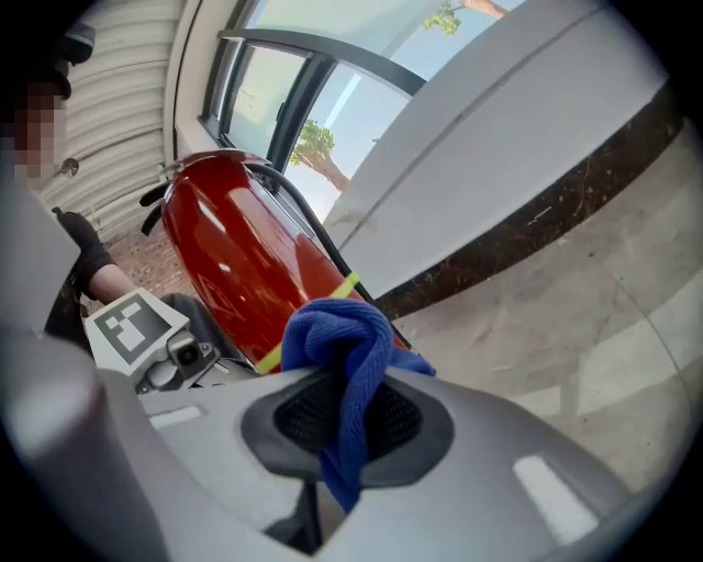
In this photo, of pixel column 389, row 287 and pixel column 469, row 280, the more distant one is pixel column 389, row 287.
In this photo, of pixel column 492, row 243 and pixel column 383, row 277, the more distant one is pixel column 383, row 277.
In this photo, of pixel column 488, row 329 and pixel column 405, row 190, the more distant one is pixel column 405, row 190.
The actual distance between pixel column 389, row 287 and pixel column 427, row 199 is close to 26.0 cm.
